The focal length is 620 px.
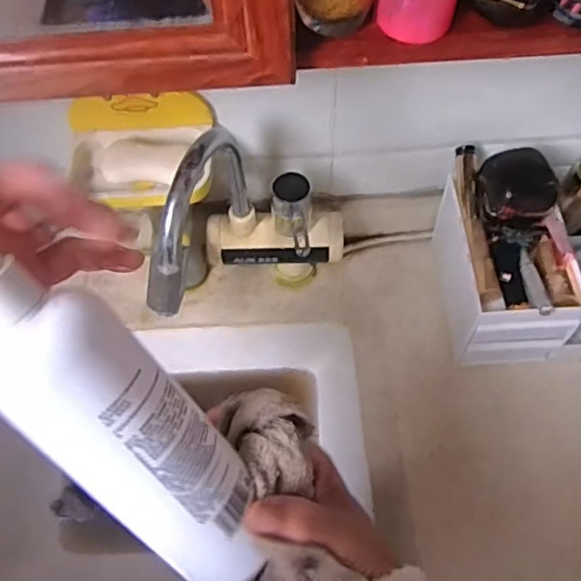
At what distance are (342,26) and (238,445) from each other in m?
0.296

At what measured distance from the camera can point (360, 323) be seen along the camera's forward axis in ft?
2.362

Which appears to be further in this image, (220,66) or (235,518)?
(220,66)

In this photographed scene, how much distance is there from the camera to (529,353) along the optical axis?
2.240 feet

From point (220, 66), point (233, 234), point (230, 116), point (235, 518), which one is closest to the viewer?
point (235, 518)

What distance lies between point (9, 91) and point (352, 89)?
1.036 ft

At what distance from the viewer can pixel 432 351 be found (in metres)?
0.691

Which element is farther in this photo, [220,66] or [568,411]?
[568,411]

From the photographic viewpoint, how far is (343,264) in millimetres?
762

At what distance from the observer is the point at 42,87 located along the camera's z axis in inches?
16.59

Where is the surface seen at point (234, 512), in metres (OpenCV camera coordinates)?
(-0.028, 0.111, 0.310)

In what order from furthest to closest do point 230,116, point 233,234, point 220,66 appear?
point 233,234, point 230,116, point 220,66

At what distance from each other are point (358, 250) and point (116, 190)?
0.313 metres

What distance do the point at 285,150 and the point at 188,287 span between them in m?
0.203

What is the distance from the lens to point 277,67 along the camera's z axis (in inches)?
16.27

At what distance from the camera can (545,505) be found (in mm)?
612

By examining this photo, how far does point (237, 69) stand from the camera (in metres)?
0.415

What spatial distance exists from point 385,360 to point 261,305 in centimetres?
15.7

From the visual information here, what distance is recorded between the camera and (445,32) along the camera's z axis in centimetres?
43.0

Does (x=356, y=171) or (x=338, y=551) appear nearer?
(x=338, y=551)

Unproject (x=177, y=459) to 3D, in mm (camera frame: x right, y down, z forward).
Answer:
(-52, 78, 286)

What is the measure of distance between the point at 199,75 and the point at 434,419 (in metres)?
0.423

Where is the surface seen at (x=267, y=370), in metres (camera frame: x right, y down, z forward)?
(-0.030, 0.103, 0.807)
